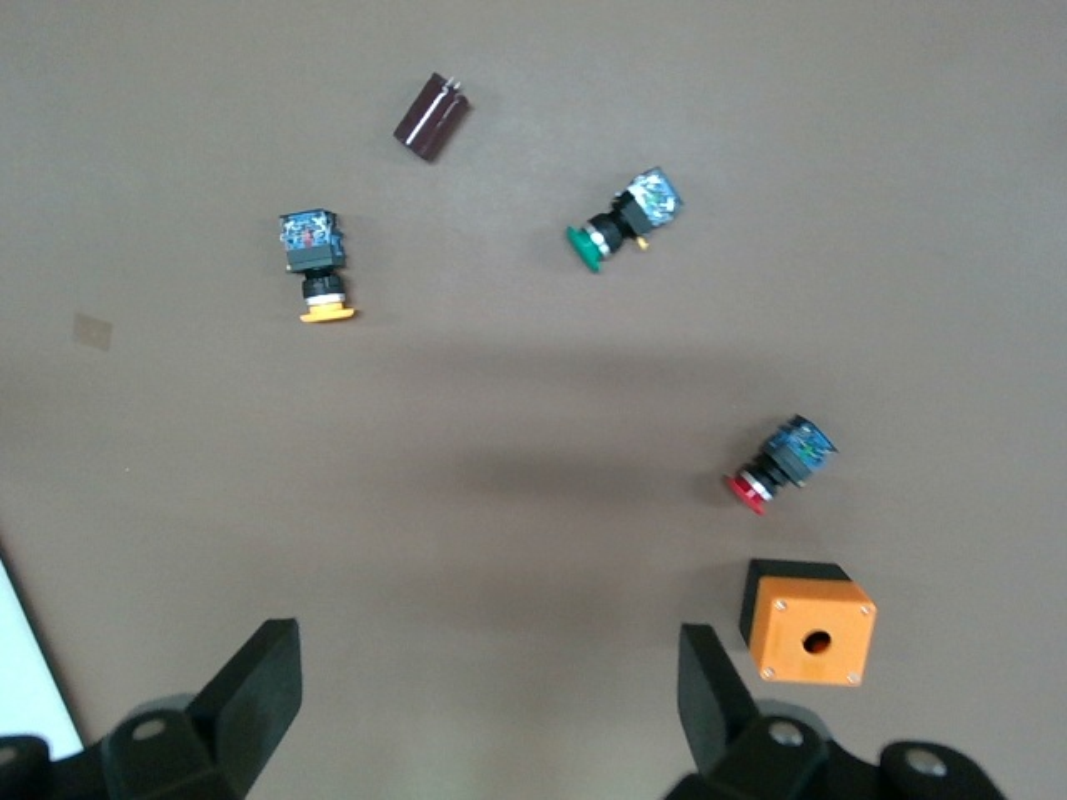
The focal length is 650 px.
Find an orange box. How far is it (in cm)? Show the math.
Location: (809, 617)
Opposite edges: (804, 682), (812, 563)
Size in the image = √((812 − 804)² + (682 − 563)²) = 119 px
Real size ≈ 9.3 cm
Distance = focal length × real size / size in the image = 650 × 9.3 / 119 = 50.8 cm
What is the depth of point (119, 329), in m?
0.506
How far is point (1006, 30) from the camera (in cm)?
43.4
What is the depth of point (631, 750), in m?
0.586
